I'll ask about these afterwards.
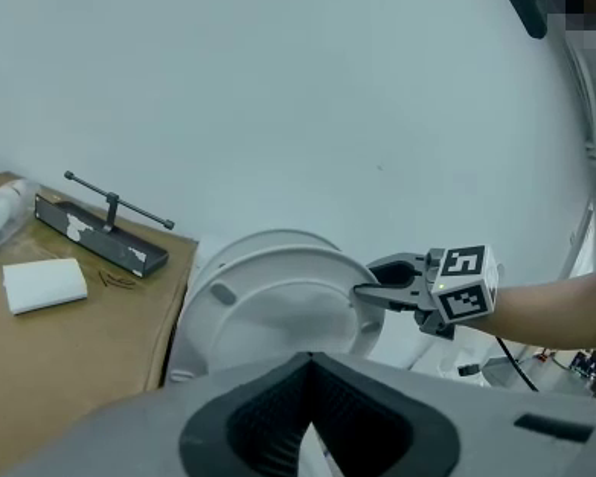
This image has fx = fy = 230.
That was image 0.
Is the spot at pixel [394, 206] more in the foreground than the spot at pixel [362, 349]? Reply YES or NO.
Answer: NO.
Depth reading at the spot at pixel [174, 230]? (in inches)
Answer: 21.6 inches.
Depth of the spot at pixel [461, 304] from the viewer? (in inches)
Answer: 9.3 inches.
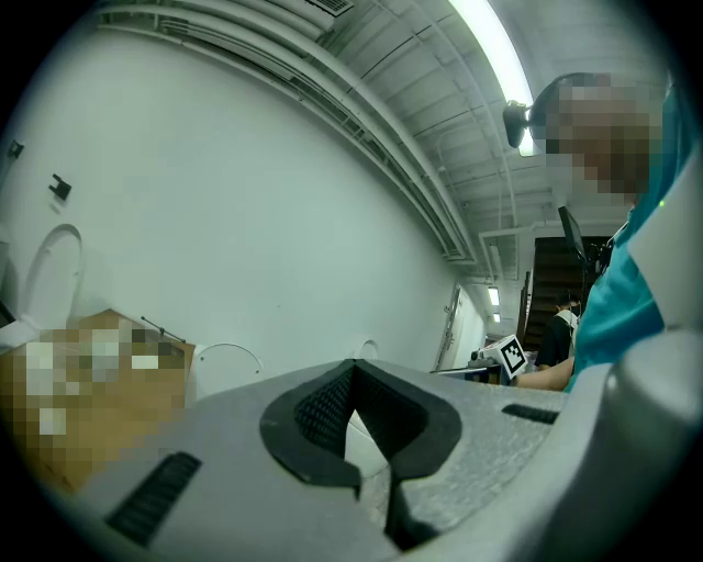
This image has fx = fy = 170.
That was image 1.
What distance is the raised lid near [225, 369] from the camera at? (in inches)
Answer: 24.6 inches.
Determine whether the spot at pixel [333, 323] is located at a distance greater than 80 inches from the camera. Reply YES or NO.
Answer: NO.
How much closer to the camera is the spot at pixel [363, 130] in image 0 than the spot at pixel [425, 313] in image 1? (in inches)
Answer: 61.9 inches.
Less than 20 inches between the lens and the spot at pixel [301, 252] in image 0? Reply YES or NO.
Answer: YES.
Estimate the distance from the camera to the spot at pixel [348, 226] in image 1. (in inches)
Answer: 53.5 inches.
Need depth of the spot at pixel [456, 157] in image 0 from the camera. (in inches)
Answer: 28.0 inches.
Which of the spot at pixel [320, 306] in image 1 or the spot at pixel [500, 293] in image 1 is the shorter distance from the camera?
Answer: The spot at pixel [320, 306] in image 1.
